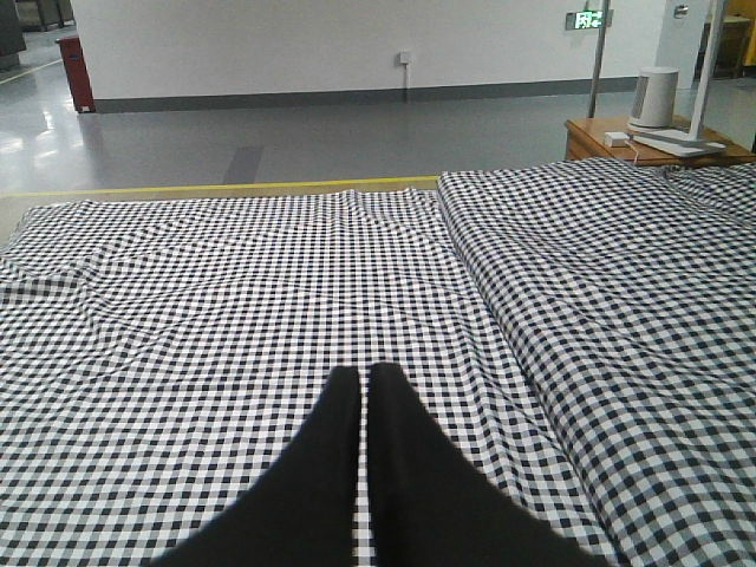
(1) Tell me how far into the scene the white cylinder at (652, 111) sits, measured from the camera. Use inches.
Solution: 71.3 in
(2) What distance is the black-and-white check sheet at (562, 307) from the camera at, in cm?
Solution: 83.4 cm
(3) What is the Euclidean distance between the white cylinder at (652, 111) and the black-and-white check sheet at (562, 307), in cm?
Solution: 126.2 cm
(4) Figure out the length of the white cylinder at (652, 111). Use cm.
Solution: 17.3 cm
